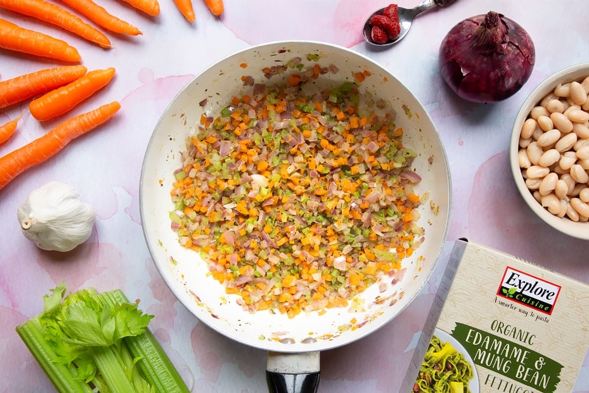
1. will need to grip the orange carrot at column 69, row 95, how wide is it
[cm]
approximately 1.9cm
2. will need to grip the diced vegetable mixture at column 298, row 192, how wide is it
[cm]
approximately 20.5cm
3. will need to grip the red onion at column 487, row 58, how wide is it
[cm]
approximately 7.6cm
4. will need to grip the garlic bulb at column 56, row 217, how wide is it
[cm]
approximately 6.2cm
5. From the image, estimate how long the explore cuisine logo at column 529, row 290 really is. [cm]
approximately 4.2cm
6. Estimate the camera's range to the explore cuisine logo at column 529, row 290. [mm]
approximately 532mm
